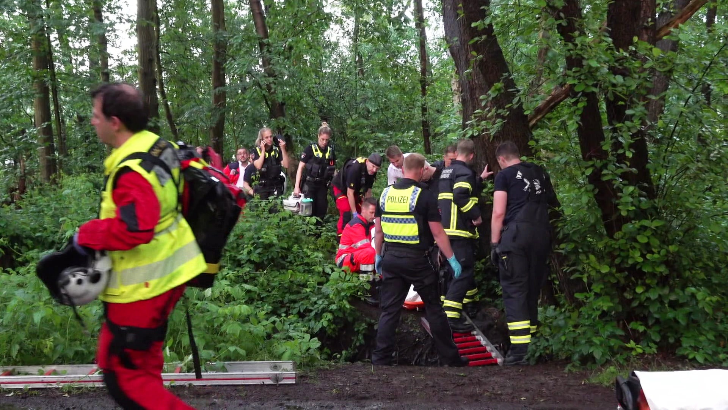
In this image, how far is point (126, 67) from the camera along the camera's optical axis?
1914 centimetres

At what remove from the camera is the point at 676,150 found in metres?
6.45

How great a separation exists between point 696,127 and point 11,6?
11.2 m

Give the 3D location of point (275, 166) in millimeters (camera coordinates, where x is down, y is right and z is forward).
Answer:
(-698, -1615, 12086)

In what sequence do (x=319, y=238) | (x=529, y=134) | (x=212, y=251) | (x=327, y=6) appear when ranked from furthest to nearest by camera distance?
(x=327, y=6) → (x=319, y=238) → (x=529, y=134) → (x=212, y=251)

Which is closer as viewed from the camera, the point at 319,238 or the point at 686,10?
the point at 686,10

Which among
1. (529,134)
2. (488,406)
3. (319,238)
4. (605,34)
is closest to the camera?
(488,406)

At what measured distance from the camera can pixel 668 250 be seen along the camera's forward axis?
20.9ft

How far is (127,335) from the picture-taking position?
3.09 metres

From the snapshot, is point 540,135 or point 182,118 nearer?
point 540,135

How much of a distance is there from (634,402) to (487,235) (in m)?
5.21

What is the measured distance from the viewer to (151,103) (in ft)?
40.1

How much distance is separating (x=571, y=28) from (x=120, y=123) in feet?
15.1

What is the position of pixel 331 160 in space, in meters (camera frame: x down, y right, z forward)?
(-0.78, -0.57, 11.61)

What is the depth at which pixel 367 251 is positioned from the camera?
8.85 m

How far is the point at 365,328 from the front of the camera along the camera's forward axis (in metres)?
8.08

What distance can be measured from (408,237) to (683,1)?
6.68 m

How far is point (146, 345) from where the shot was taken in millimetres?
3143

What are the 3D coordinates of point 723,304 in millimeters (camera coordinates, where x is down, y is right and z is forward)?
(986, 3573, 6559)

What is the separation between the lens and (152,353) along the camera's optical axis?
3.28 meters

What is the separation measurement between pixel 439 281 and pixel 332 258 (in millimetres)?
2173

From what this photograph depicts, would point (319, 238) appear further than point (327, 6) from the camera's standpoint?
No

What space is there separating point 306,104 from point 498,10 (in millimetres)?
9163
